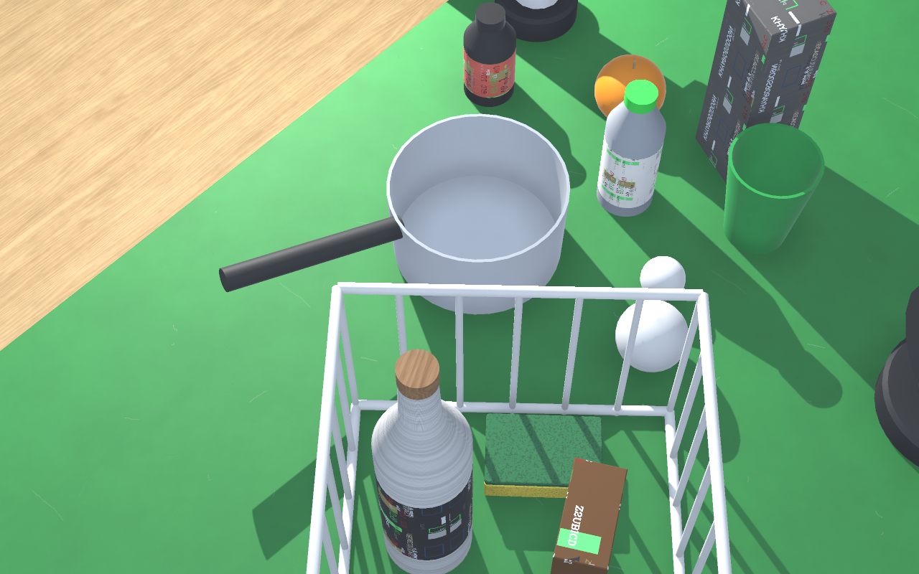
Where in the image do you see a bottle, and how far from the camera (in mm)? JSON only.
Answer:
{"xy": [489, 57], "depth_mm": 1344}

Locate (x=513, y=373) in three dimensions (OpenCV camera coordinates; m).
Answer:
(0.047, 0.075, 1.153)

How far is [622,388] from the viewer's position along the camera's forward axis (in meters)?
1.17

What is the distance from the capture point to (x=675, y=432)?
1.20 m

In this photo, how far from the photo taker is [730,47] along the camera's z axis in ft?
4.07

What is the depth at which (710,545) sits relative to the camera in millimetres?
986

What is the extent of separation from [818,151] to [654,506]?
361 mm

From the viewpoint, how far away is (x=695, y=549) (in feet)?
3.77

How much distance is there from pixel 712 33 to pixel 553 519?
1.959 ft

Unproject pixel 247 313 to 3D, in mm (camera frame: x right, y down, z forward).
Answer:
(-202, 26, 1277)

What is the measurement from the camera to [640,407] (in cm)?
121.0

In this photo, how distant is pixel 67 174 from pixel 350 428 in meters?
1.42

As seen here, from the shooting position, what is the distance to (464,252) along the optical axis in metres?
1.31

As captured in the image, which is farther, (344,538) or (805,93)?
(805,93)

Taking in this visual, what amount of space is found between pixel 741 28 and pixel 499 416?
0.41m

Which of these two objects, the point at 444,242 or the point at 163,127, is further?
the point at 163,127

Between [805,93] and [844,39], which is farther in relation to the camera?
[844,39]

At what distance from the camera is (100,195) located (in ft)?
7.77
